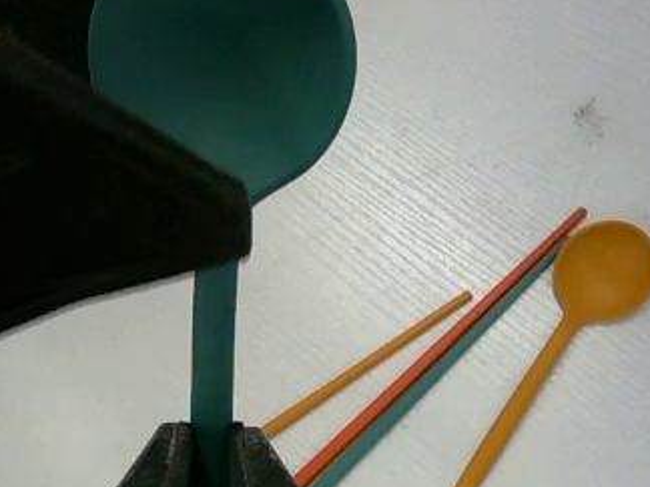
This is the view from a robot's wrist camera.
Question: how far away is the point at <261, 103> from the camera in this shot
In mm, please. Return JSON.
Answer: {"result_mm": 127}

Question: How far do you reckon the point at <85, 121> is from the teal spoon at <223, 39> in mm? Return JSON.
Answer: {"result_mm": 33}

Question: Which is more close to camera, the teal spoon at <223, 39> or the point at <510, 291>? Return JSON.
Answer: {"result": "teal spoon at <223, 39>"}

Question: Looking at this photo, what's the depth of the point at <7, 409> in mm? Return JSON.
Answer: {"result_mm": 414}

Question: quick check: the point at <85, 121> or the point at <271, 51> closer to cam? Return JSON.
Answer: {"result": "point at <85, 121>"}

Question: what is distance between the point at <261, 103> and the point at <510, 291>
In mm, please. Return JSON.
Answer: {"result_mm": 274}

